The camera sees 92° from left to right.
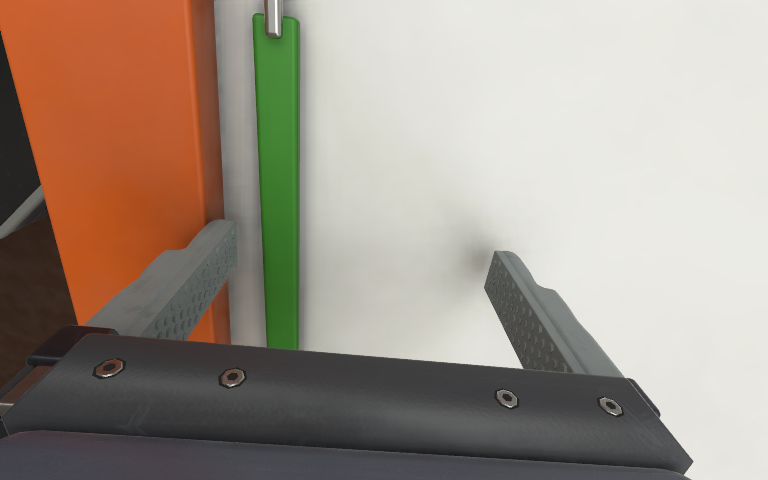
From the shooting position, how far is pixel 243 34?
0.139m

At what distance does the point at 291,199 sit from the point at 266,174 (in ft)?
0.046

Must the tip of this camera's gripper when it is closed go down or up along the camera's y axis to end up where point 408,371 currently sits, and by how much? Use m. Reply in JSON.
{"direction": "down", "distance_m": 0.019}

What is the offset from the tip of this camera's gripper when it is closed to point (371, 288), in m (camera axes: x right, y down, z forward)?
(0.001, 0.017, 0.025)

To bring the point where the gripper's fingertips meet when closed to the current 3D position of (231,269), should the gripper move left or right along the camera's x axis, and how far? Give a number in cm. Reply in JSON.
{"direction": "left", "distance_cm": 5.5}

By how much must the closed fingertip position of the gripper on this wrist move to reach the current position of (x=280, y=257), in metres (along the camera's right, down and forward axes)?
(-0.040, 0.001, 0.007)

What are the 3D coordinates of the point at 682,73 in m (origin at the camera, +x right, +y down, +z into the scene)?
(0.118, -0.066, 0.149)

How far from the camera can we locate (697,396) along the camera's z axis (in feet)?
0.746

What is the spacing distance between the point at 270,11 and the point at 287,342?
14.5 cm

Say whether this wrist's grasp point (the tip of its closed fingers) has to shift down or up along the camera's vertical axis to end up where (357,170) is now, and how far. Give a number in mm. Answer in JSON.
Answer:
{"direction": "up", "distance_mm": 37}

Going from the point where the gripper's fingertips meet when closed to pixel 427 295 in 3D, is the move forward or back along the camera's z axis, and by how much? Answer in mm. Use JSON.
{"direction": "forward", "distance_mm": 28}

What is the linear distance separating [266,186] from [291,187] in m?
0.010

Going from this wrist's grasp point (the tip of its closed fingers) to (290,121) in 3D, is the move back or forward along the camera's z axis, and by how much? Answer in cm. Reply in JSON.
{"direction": "back", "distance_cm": 1.8}

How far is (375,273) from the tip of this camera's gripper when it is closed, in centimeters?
2.3

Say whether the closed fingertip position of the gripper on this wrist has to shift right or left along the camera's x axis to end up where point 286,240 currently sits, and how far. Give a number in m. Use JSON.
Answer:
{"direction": "left", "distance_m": 0.036}

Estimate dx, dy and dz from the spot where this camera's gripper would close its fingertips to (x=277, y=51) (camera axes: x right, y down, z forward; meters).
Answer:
(-0.031, -0.075, -0.029)

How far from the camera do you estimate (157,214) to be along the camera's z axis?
0.146m

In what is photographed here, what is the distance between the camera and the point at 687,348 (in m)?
0.211

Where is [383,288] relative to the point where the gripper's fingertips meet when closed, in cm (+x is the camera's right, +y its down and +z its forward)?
(0.7, 1.7, 2.5)

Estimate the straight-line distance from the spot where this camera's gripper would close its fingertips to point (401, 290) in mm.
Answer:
36
